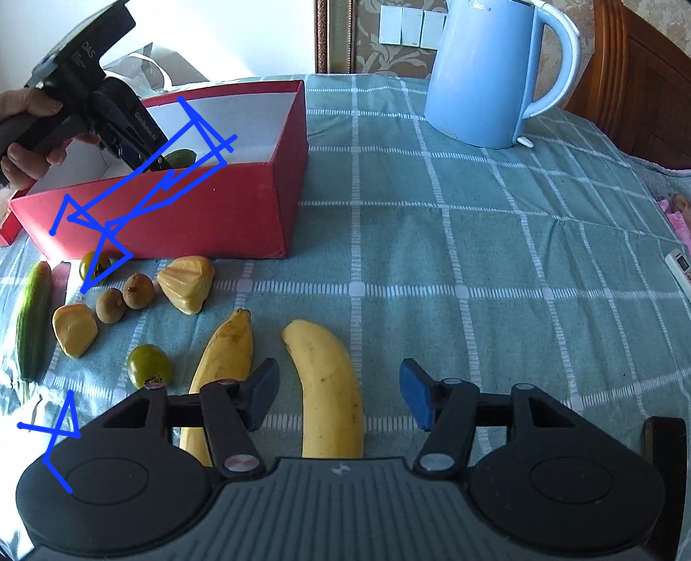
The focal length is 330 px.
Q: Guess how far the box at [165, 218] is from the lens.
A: ~23.4 centimeters
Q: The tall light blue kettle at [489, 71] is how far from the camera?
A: ~33.1 centimeters
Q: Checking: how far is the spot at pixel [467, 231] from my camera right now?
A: ~30.7 centimeters
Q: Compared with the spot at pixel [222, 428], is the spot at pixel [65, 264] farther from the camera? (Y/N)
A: Y
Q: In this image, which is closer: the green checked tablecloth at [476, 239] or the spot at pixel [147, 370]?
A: the spot at pixel [147, 370]
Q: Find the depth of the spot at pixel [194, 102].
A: ~32.0 centimeters
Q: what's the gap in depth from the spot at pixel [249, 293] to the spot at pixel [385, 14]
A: ~24.7 centimeters
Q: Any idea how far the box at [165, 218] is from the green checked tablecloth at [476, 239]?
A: ~27.9 centimeters
